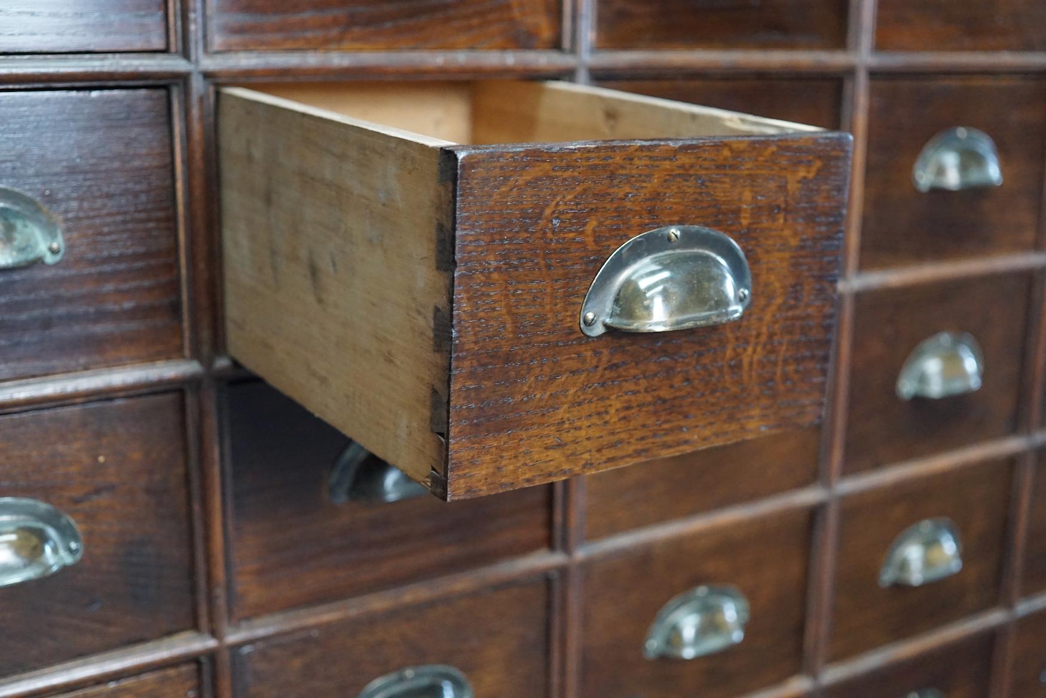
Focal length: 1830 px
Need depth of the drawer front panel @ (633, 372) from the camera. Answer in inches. 31.6in
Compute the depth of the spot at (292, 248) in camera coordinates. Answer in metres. 0.854m
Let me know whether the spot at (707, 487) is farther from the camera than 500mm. yes
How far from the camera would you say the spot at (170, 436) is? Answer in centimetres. 93.6cm
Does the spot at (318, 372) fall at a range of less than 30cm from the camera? no
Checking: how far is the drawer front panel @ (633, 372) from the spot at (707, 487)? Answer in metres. 0.359m
